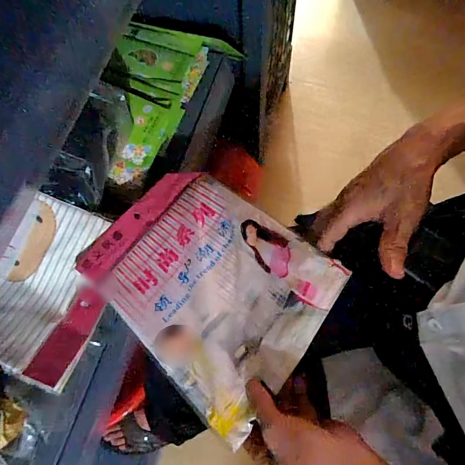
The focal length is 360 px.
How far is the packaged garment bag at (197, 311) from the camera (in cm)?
44.2
